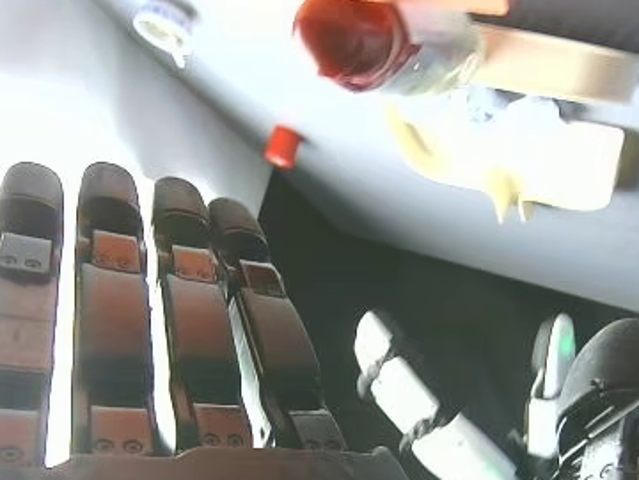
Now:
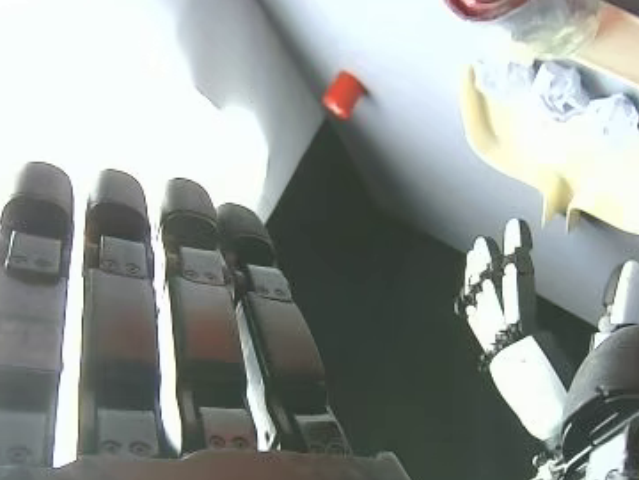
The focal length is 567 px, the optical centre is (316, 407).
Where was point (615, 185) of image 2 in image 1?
[555, 172]
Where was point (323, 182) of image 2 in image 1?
[287, 227]
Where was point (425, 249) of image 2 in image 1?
[397, 261]
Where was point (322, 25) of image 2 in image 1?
[246, 91]
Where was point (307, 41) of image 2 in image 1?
[237, 107]
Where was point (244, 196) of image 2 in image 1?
hidden
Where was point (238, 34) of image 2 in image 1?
[172, 118]
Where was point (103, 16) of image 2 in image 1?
[44, 137]
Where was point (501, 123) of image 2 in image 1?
[433, 141]
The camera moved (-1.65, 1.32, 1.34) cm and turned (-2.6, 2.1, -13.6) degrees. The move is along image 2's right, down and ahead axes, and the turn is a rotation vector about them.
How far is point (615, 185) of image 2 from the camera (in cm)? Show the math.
Match in image 1: (555, 172)
Lens distortion: too large to triangulate
Estimated depth ≈ 42.4 cm
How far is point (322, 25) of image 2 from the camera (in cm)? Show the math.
Match in image 1: (246, 91)
Lens distortion: too large to triangulate
Estimated depth ≈ 51.8 cm
